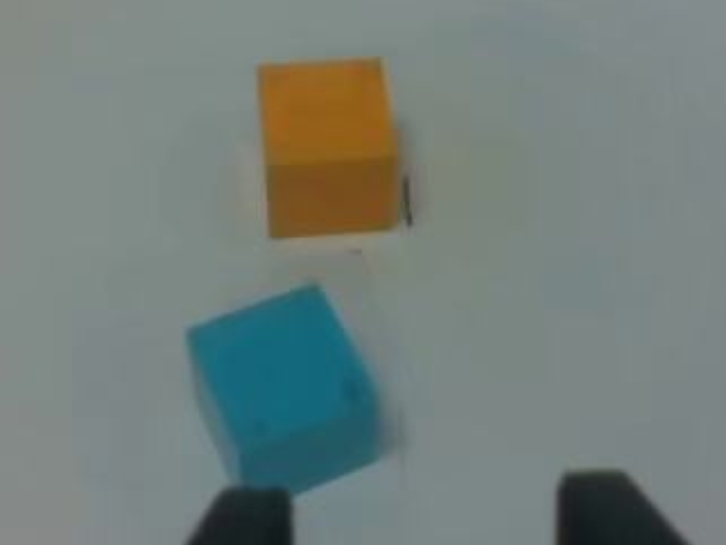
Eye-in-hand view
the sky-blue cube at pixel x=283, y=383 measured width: 1.7 in
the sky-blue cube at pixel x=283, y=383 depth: 14.5 in
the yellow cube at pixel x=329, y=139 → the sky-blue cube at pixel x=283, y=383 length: 3.4 in
